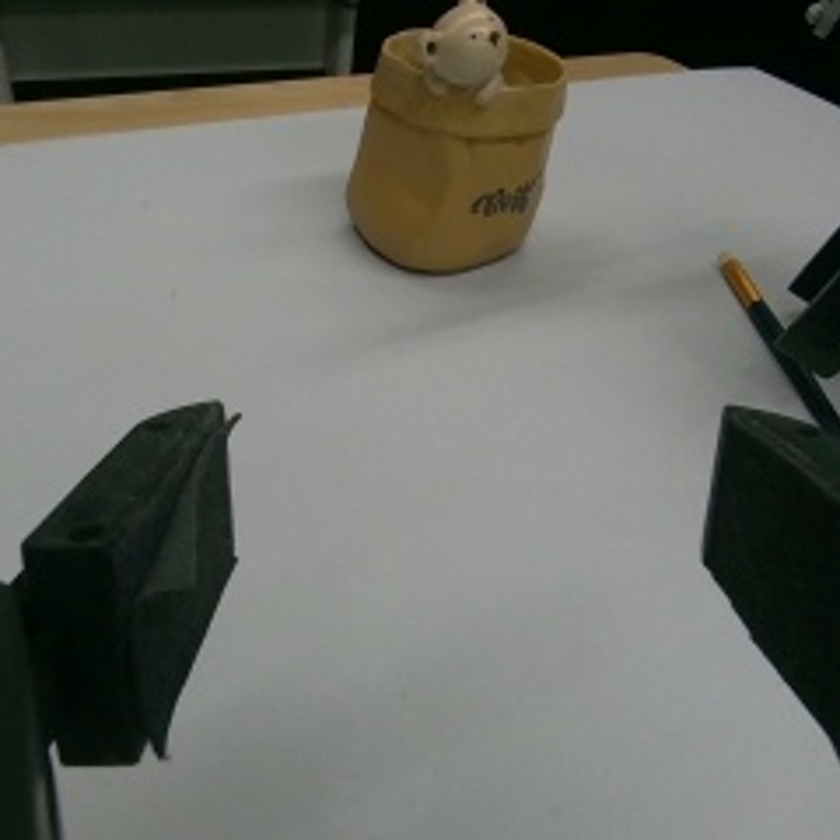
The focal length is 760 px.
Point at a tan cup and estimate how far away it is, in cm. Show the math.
Position in the image: (442, 190)
Endpoints: (364, 130), (544, 172)
Apparent size = √((544 - 364)² + (172 - 130)²) = 185 px
True size ≈ 7.6 cm
Distance = focal length · true size / apparent size = 760 · 7.6 / 185 = 31.2 cm
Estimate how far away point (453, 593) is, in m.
0.207
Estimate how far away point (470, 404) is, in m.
0.266
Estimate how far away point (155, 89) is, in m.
1.627
